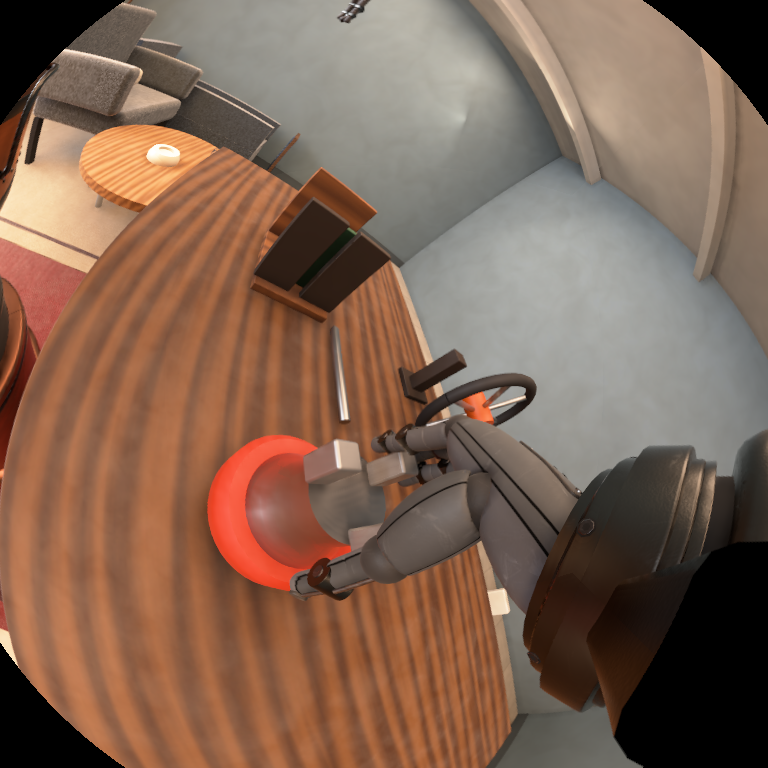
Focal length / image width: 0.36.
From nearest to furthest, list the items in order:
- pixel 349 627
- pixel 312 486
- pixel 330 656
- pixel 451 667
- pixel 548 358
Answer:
pixel 312 486
pixel 330 656
pixel 349 627
pixel 451 667
pixel 548 358

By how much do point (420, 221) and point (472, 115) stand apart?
169.4cm

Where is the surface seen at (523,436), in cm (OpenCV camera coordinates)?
(124.0, 46.7, 224.1)

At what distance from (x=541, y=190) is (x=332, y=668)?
14.114 ft

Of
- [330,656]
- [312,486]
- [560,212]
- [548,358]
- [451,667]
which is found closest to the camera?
[312,486]

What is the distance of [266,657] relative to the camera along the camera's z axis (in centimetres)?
14.7

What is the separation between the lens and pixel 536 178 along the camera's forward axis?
2.71 meters

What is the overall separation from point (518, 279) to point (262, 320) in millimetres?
3007

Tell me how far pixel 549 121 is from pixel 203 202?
168.81 inches

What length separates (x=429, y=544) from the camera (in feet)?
0.23

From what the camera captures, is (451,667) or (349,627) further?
(451,667)

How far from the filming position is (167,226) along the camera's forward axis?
274 millimetres

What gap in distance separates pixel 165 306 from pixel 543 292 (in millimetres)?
2996

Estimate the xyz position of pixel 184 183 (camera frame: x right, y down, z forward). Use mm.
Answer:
(-368, -370, 325)

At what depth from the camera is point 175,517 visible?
0.17m

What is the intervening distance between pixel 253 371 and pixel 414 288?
369.3cm

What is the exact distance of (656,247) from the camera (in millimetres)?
1566

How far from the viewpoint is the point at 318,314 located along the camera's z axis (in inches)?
17.28

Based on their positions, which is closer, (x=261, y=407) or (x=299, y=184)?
(x=261, y=407)

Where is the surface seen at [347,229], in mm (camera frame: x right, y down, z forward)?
(-53, -225, 361)

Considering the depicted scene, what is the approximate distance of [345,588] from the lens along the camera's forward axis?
0.08 metres

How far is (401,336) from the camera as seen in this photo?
2.247 feet

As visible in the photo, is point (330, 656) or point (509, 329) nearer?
point (330, 656)
